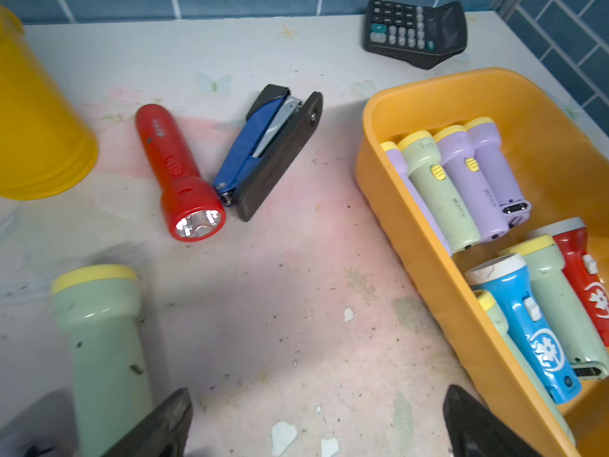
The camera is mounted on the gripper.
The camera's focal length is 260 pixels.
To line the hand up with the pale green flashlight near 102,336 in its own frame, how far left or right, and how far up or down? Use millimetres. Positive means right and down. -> (-133, 30)
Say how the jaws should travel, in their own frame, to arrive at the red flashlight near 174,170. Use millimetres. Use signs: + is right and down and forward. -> (-115, -45, 147)
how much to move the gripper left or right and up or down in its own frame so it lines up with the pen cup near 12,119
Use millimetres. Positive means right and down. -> (-205, -81)
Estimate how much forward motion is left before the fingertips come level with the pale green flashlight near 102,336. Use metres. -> 0.055
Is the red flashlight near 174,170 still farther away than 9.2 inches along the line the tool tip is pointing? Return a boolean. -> False
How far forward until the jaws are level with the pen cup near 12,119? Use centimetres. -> 12.8
